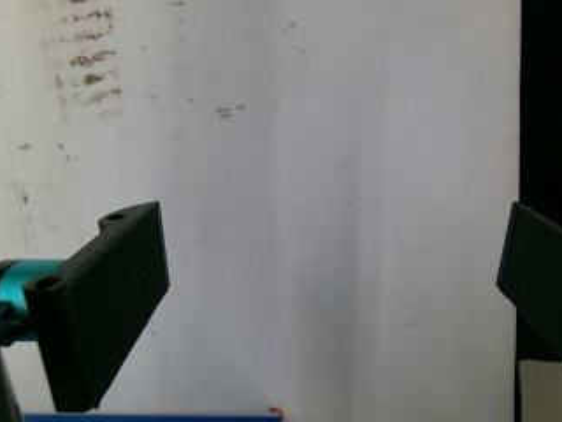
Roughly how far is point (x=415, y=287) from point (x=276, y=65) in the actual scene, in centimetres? 15.1
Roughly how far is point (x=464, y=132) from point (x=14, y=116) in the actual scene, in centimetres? 26.5
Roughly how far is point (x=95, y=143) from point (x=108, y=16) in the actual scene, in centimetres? 7.2
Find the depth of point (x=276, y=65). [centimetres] 21.4
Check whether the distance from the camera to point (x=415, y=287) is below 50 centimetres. yes
